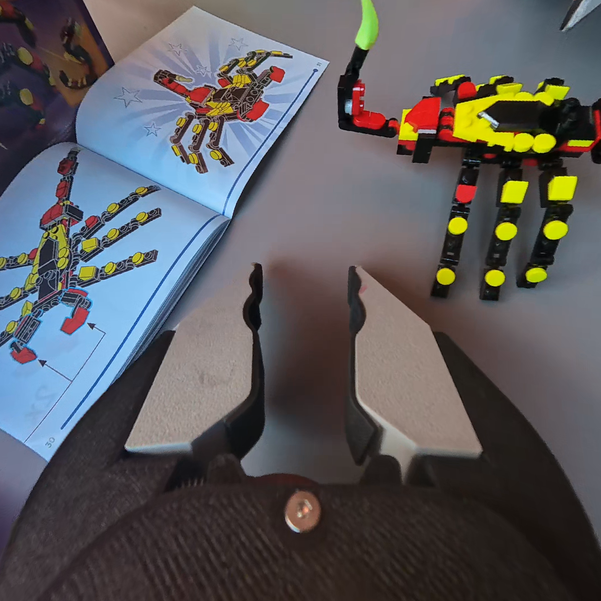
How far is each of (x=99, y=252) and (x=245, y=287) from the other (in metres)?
0.087

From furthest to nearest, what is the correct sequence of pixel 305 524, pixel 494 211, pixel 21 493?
pixel 494 211, pixel 21 493, pixel 305 524

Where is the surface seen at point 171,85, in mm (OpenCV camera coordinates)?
(-76, -128, 181)

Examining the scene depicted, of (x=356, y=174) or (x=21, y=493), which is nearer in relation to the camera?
(x=21, y=493)

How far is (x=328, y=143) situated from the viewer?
0.184 meters

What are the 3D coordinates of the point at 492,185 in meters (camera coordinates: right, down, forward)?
(0.114, -0.069, 0.179)

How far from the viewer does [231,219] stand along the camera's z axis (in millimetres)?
168

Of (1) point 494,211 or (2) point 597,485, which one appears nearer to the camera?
(2) point 597,485

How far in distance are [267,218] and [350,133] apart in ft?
0.252

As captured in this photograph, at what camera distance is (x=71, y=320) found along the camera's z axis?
14.4 centimetres

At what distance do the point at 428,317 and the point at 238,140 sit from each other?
0.469 ft

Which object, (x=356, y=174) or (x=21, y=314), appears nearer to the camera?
(x=21, y=314)

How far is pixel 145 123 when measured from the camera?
0.169 m

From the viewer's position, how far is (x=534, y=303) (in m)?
0.160

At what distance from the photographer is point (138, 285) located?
0.479 ft

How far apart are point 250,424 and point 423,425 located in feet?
0.128

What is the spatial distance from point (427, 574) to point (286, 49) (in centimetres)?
26.2

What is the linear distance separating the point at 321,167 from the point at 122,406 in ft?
0.519

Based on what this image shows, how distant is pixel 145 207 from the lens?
6.19 inches

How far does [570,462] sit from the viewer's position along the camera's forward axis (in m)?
0.140

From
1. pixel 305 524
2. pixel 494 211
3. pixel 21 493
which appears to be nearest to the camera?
pixel 305 524

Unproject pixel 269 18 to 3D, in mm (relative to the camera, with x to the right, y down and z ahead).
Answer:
(-21, -196, 210)

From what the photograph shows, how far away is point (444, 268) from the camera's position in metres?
0.149
